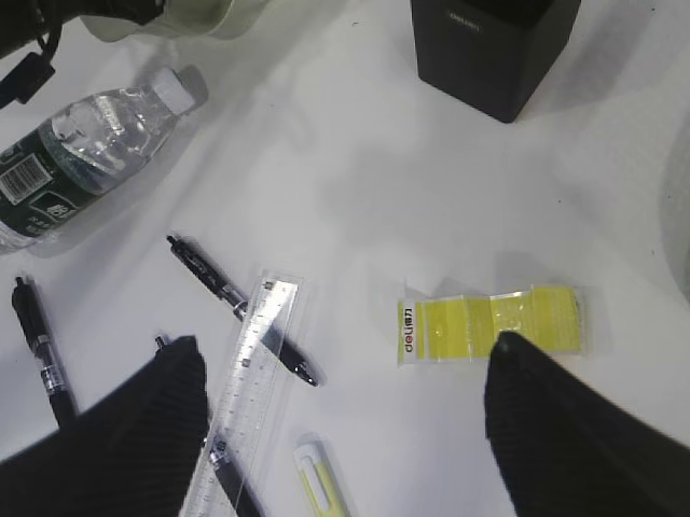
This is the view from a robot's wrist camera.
| the ruler at (243, 377) left/right from fingers | Left: 6.1 cm |
| the pen holder at (491, 49) left/right from fingers | Right: 8.4 cm |
| the yellow packet at (491, 326) left/right from fingers | Right: 9.2 cm |
| the ruler at (243, 377) vert. offset from the tool axis, wrist cam | Down: 14.8 cm |
